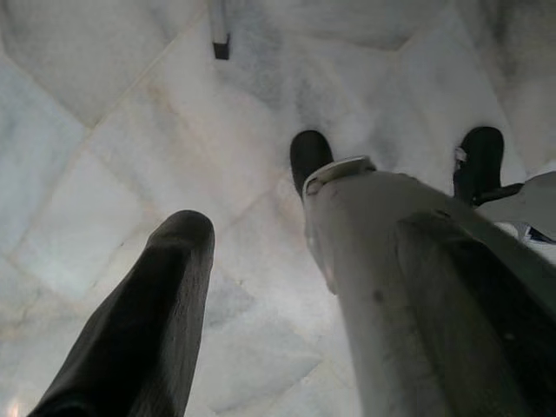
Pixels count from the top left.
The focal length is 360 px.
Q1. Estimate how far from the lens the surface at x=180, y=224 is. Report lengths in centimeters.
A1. 8.9 centimeters.

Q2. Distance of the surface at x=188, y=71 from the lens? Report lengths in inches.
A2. 21.2 inches.

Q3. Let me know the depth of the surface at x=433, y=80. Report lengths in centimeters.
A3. 54.7 centimeters.

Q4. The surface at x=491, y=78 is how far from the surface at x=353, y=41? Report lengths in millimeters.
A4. 225 millimeters.

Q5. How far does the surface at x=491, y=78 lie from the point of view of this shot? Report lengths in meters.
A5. 0.548 meters.

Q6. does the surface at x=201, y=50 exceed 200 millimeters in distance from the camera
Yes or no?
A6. Yes.

